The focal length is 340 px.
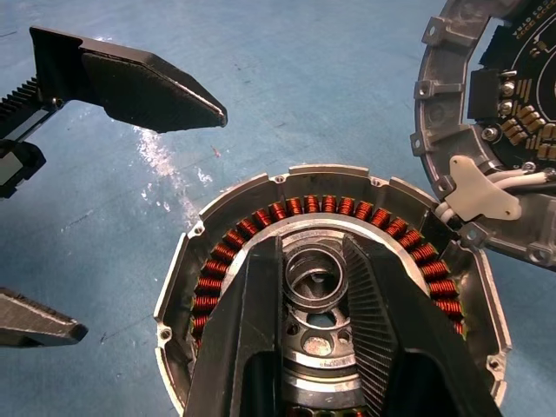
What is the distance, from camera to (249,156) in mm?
189

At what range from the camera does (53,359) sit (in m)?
0.129

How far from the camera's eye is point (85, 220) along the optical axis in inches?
6.75

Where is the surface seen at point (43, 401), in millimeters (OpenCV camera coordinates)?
(-81, 68, 120)

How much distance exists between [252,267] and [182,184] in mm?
111

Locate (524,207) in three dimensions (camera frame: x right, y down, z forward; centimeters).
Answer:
(6.6, 0.0, 9.0)

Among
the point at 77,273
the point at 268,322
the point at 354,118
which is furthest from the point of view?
the point at 354,118

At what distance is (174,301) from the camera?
10.6 cm

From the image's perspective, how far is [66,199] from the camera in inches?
7.16

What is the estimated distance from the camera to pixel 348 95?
21.4 centimetres

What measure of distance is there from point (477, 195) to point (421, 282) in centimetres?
3.0

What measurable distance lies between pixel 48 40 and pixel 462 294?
0.159 meters

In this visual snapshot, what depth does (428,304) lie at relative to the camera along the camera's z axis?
0.069m

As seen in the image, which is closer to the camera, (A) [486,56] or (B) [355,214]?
(A) [486,56]

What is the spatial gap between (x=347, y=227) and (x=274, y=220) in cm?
2.6

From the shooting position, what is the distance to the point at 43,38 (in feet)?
0.387

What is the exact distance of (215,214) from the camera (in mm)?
121

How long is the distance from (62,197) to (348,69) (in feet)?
0.634

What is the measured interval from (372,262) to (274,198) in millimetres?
55

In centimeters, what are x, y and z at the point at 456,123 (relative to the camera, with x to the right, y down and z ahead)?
(5.6, -2.6, 10.5)

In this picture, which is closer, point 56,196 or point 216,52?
point 56,196

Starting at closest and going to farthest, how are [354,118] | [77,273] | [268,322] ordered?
[268,322], [77,273], [354,118]

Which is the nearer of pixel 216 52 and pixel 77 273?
pixel 77 273
